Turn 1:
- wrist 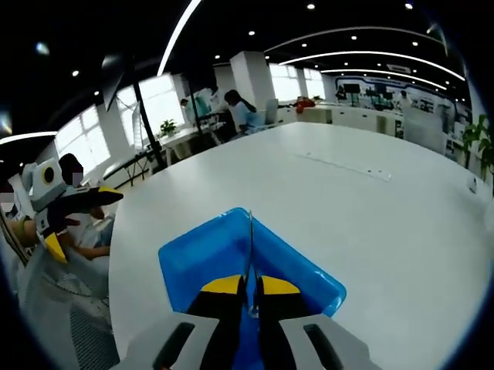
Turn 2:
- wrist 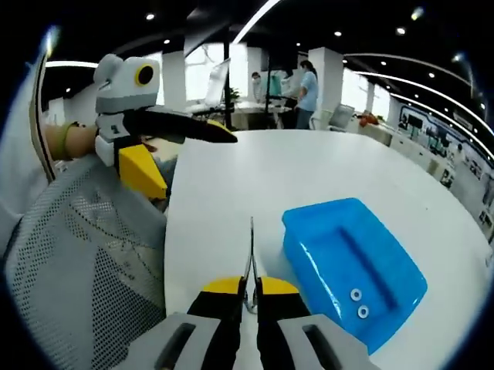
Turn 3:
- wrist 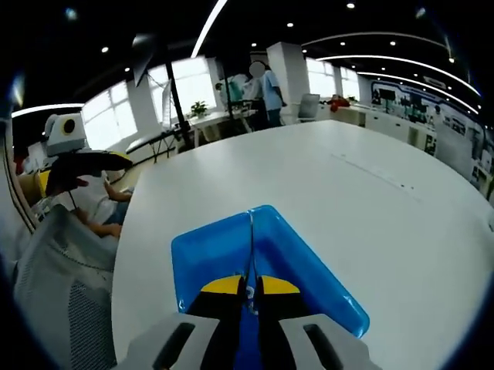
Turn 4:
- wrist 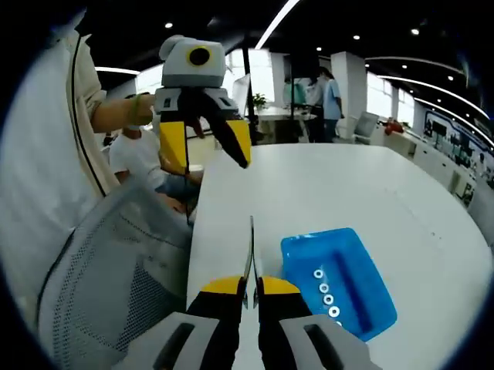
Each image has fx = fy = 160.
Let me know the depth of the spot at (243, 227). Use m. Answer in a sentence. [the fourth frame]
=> It's about 0.308 meters away.
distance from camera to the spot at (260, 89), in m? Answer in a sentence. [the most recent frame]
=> It's 3.458 meters away.
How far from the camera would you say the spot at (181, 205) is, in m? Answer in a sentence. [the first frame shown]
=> Its depth is about 0.348 meters.
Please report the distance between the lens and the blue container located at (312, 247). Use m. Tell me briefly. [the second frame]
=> Around 0.190 meters.
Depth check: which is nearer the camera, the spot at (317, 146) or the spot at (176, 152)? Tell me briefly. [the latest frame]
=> Should be the spot at (176, 152).
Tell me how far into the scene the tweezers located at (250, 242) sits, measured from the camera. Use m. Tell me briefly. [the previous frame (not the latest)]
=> Approximately 0.192 meters.
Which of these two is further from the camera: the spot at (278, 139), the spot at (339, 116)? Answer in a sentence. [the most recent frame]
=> The spot at (278, 139) is further away.
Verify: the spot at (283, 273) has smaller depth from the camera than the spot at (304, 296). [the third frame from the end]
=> no
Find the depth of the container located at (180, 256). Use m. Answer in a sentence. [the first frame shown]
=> It's 0.182 meters away.
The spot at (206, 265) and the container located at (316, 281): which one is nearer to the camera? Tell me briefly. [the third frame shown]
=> The container located at (316, 281), I think.
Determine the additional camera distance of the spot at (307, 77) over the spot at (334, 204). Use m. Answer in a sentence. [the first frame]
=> The gap is 4.354 meters.
